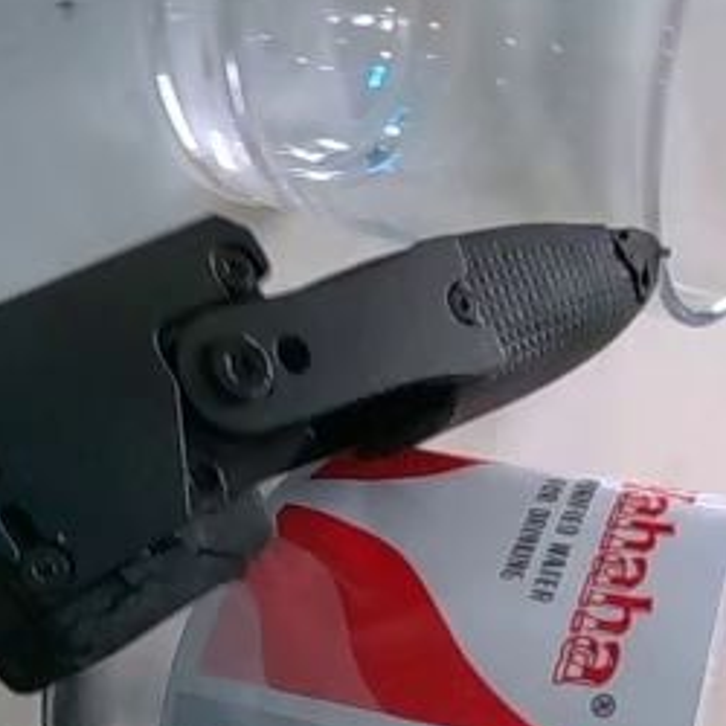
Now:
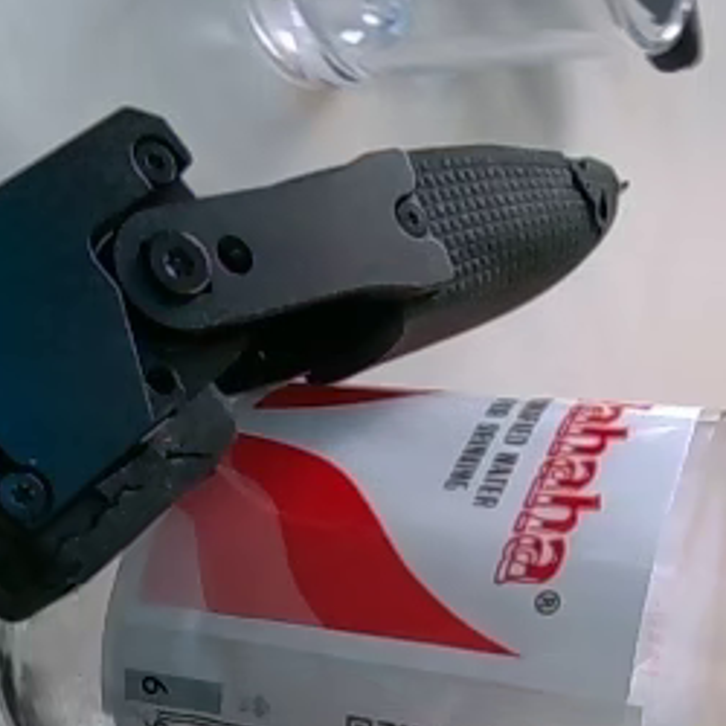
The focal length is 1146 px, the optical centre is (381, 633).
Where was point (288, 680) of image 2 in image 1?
moved
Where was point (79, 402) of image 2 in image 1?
moved
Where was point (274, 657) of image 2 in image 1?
moved
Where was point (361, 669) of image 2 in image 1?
moved
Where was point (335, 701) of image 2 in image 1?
moved
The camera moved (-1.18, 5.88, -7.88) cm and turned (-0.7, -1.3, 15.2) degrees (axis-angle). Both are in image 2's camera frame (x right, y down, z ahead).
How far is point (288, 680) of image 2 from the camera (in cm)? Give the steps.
Match in image 1: it moved, so can't triangulate
Depth by eye ≈ 9.5 cm
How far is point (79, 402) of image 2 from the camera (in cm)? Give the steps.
Match in image 1: it moved, so can't triangulate
Depth by eye ≈ 8.1 cm
